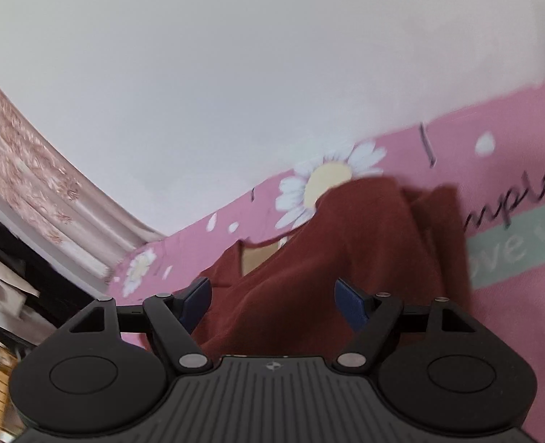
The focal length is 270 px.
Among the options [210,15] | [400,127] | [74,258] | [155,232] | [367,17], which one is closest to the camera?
[367,17]

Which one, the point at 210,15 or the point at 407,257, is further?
the point at 210,15

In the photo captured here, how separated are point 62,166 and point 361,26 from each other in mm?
757

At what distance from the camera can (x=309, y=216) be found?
34.1 centimetres

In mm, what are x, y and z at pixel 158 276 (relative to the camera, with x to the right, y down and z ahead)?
(-264, 127, 579)

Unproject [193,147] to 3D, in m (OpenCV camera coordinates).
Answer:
(-0.134, -0.125, 0.432)

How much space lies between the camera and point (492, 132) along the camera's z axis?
0.659 feet

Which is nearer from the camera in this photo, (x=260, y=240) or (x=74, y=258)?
(x=260, y=240)

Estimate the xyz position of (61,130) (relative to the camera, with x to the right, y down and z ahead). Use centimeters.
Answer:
(-46.5, -19.8, 43.6)

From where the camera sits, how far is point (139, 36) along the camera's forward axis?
0.941 ft

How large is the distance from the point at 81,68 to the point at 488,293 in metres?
0.609

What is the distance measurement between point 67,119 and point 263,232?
18.54 inches

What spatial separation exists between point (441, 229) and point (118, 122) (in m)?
0.504

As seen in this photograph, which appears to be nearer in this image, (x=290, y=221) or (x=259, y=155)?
(x=290, y=221)

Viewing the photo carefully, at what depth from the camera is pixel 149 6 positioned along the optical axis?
25.0cm

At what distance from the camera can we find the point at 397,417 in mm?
39

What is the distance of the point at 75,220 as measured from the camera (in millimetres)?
837

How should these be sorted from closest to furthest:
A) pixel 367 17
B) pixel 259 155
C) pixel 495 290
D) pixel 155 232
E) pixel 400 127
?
pixel 495 290 → pixel 367 17 → pixel 400 127 → pixel 259 155 → pixel 155 232

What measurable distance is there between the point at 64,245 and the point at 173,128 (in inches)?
42.08

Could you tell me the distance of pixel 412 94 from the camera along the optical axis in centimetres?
29.3

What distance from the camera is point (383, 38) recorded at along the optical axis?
25.1 centimetres

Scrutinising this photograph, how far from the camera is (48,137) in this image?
1.487ft

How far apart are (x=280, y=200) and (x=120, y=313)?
34.7 centimetres
